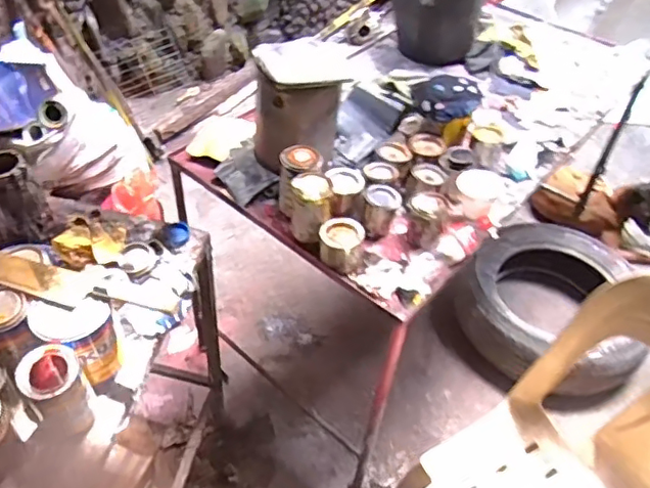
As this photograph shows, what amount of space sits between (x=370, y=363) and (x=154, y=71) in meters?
1.615

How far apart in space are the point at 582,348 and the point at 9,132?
4.845 ft

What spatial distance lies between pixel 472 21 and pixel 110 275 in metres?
1.209

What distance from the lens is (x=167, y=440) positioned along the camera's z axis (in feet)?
5.129

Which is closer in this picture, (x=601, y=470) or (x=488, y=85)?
(x=601, y=470)

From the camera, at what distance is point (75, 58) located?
2.298m

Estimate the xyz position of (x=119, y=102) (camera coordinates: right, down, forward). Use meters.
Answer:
(-0.765, -0.524, 2.138)

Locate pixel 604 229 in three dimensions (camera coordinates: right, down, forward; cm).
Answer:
(99.0, -5.4, 214.9)

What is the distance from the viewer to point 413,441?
63.24 inches

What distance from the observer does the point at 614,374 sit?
1.661m

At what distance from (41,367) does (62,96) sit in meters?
1.165

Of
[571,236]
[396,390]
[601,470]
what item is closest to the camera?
[601,470]

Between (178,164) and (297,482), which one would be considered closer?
(178,164)

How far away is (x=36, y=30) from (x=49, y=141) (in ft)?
1.910

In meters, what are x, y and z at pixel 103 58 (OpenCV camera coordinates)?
(-0.933, -0.780, 2.417)

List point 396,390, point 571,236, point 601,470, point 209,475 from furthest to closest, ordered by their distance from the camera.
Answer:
point 571,236 → point 396,390 → point 209,475 → point 601,470

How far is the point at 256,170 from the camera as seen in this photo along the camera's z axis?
120.4cm

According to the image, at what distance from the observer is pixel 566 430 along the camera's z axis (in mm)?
1720

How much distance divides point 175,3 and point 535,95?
171.6cm

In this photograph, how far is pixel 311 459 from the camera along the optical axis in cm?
157.0

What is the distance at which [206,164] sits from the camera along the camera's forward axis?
1.257 meters

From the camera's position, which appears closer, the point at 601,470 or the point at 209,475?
the point at 601,470

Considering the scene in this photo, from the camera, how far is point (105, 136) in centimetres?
192.1
